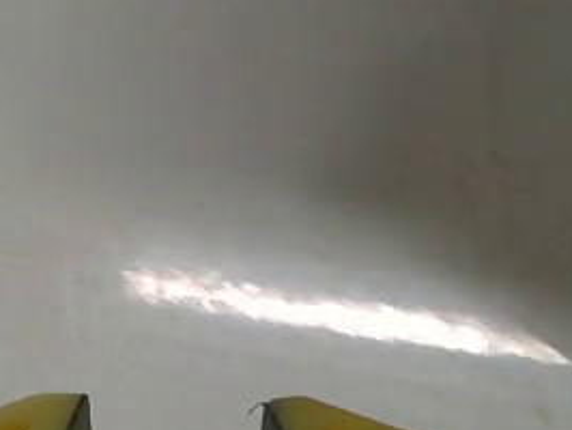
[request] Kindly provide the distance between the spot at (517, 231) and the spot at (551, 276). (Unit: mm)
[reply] approx 7mm
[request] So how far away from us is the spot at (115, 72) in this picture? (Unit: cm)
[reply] About 12.2cm from the camera.
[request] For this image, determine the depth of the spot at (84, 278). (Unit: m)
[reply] 0.137m.
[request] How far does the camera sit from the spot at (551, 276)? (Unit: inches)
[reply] Roughly 4.4in.
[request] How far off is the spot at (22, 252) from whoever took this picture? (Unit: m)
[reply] Maybe 0.140m.
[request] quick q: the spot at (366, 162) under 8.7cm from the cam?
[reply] No
